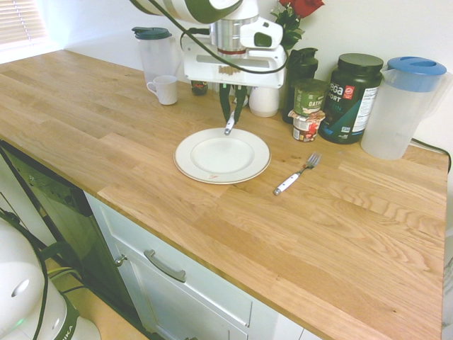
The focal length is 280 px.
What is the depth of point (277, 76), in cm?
52.3
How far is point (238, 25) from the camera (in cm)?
46.2
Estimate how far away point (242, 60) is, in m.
0.525
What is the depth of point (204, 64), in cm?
54.6
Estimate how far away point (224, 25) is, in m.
0.464
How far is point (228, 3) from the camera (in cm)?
39.7
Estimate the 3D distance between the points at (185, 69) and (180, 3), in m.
0.186
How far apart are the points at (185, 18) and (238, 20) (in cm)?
9.9
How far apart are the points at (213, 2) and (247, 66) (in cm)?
16.3
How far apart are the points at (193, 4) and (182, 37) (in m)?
0.173
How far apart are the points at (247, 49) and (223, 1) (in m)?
0.123
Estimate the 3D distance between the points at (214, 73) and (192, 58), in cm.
5.0
